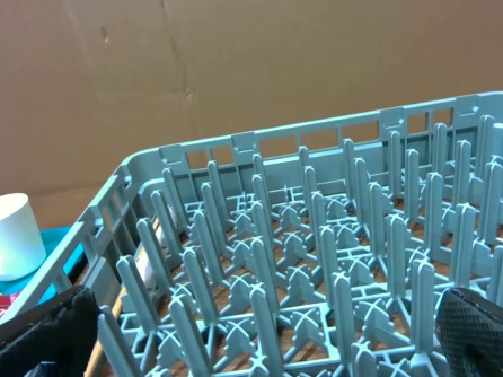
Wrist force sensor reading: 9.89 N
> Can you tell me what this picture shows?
A pale blue-grey rack with rows of upright prongs sits in front of a plain brown surface, with a white cup-like object off to the left and dark gripper parts at the lower corners.
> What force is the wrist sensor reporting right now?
9.89 N
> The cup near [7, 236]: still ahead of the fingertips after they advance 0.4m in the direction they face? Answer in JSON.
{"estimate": false}
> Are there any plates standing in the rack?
No, none.
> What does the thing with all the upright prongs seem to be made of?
It seems to be made of molded plastic.
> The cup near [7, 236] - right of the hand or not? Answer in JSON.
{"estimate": false}
